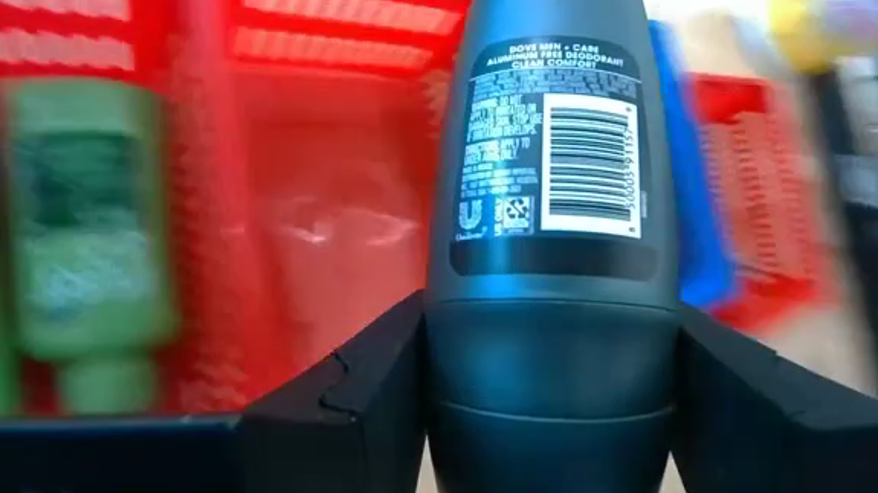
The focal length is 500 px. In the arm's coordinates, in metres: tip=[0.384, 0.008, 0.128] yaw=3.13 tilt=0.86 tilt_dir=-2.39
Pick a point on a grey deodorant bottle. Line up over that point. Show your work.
Grey deodorant bottle: at (550, 222)
Where the gripper would land: (305, 320)
Offset right in the picture ≈ -0.022 m (as if seen from straight overhead; perspective puts the point's pixel right of the landing spot)
Offset up in the picture ≈ 0.014 m
Picture right, in the arm's axes = (cos(yaw), sin(yaw)) = (cos(3.13), sin(3.13)) = (-1.000, 0.012)
Picture up, in the arm's axes = (-sin(yaw), cos(yaw)) = (-0.012, -1.000)
Move = offset right · picture right + offset up · picture up = -0.022 · (-1.000, 0.012) + 0.014 · (-0.012, -1.000) = (0.022, -0.014) m
Goal = tip + move = (0.384, 0.008) + (0.022, -0.014) = (0.406, -0.006) m
Distance to move = √(0.022² + (-0.014)²) = 0.026 m
Lined up before moving (within 0.02 m)? 0.026 ≥ 0.02, so no
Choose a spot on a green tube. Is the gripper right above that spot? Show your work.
Green tube: at (84, 237)
Where the gripper would land: (305, 320)
Offset right in the picture ≈ -0.081 m
Offset up in the picture ≈ 0.025 m
Picture right, in the arm's axes = (cos(yaw), sin(yaw)) = (cos(3.13), sin(3.13)) = (-1.000, 0.012)
Picture up, in the arm's axes = (-sin(yaw), cos(yaw)) = (-0.012, -1.000)
Move = offset right · picture right + offset up · picture up = -0.081 · (-1.000, 0.012) + 0.025 · (-0.012, -1.000) = (0.081, -0.026) m
Goal = tip + move = (0.384, 0.008) + (0.081, -0.026) = (0.465, -0.018) m
Distance to move = √(0.081² + (-0.026)²) = 0.085 m
Lined up (within 0.02 m)? 0.085 ≥ 0.02, so no
